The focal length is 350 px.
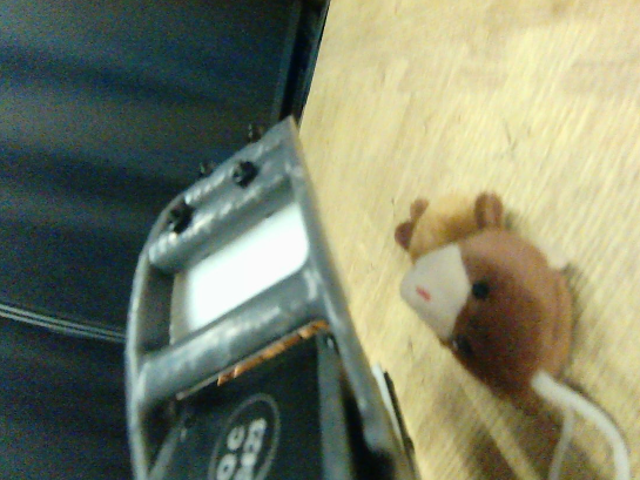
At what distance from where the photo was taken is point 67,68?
477 millimetres

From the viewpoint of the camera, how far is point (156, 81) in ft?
1.666

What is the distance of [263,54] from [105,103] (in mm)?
260

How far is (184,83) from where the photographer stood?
51.8cm

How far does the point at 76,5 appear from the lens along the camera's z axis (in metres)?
0.455

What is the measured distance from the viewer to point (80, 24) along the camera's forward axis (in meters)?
0.463

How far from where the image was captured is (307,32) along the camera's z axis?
0.539 meters

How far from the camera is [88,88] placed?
1.608ft

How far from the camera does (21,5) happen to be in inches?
17.31

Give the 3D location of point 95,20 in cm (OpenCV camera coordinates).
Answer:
(-33.1, -32.3, 46.6)

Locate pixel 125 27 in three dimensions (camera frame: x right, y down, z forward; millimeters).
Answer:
(-292, -317, 477)

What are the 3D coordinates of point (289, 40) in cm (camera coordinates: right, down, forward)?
(-5.0, -32.2, 53.6)

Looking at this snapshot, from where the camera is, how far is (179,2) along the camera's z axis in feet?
1.592
